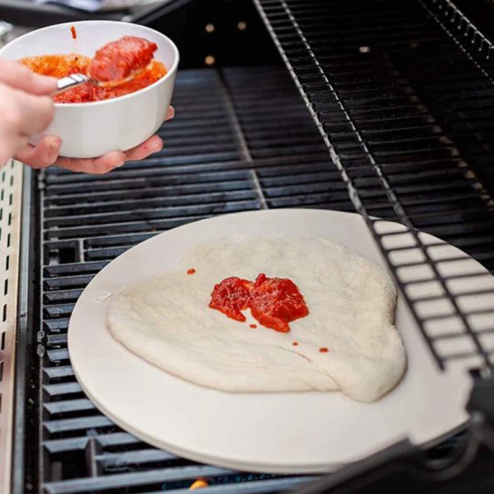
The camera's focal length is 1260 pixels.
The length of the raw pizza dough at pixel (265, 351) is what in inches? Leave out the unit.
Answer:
9.6
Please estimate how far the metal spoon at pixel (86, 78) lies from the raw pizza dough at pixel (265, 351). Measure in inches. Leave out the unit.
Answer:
10.4
